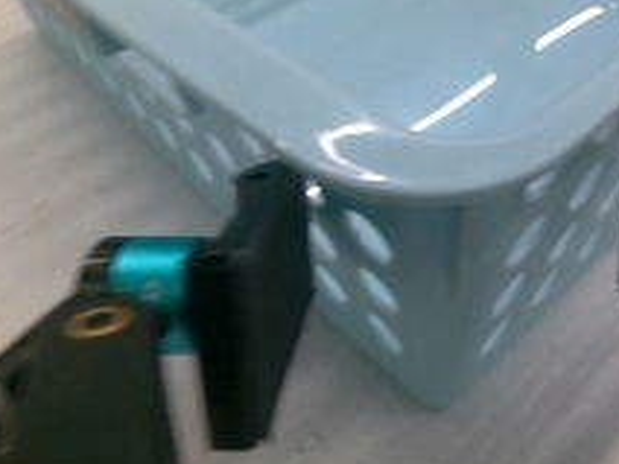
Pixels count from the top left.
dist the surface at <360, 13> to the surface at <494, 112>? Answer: Roughly 6.8 cm.
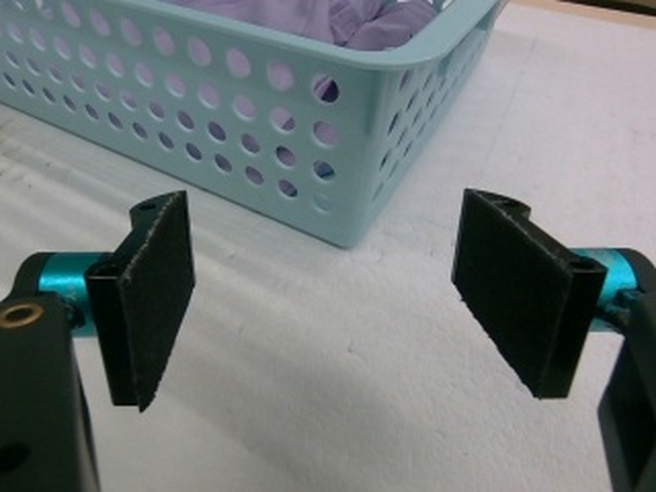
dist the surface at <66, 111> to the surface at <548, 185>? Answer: Roughly 22.9 cm.
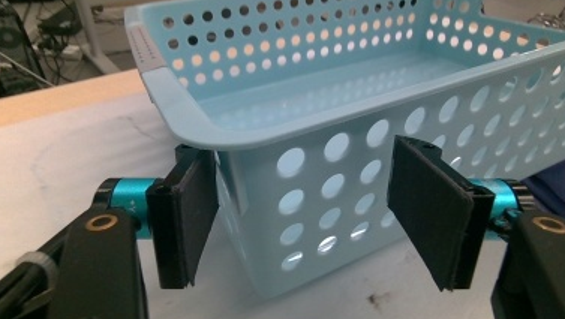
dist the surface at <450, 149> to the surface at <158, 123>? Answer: Roughly 20.9 cm.
